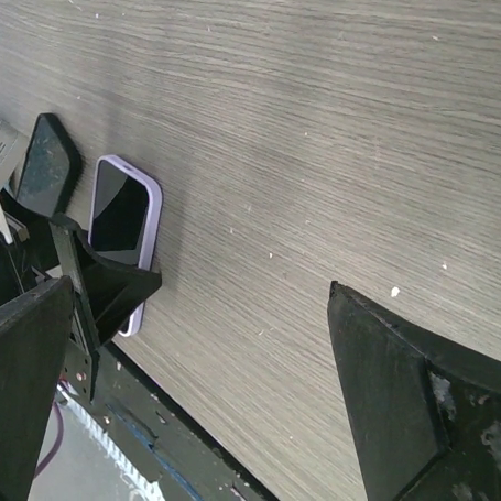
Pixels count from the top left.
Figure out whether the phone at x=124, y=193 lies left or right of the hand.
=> left
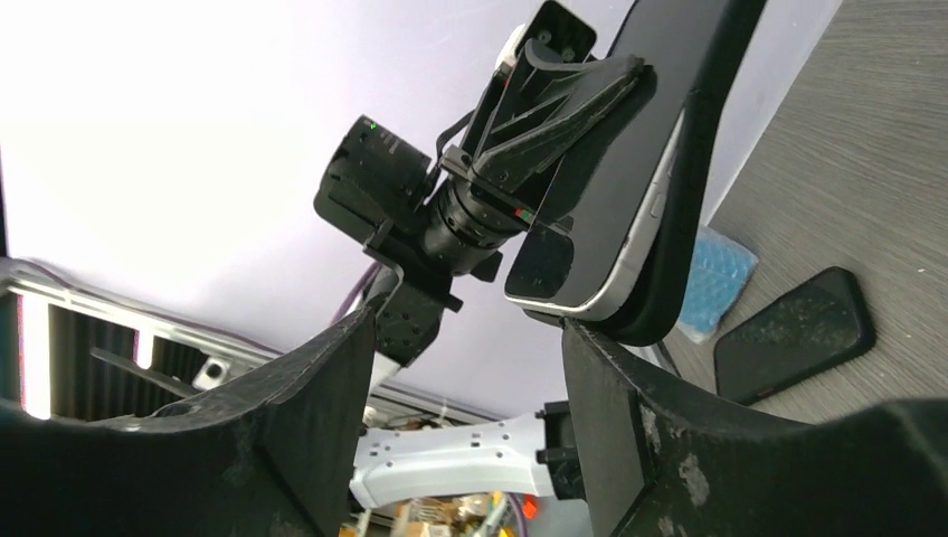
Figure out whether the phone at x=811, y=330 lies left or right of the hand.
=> right
